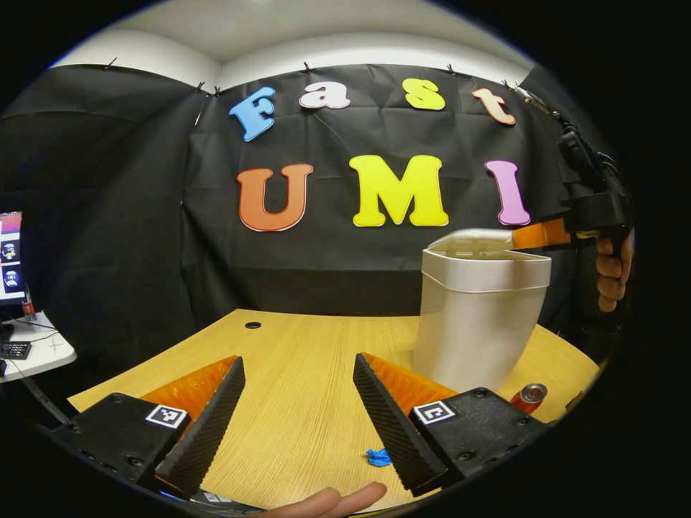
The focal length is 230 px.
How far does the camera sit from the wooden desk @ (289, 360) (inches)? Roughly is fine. Looks like 17 in.
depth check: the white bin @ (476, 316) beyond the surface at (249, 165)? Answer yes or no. no
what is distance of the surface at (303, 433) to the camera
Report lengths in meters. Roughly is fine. 0.22 m from the camera.
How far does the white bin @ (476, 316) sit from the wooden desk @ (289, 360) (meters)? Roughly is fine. roughly 0.36 m
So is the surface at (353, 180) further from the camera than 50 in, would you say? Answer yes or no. no
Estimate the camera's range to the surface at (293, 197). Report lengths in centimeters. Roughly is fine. Estimated at 77 cm.
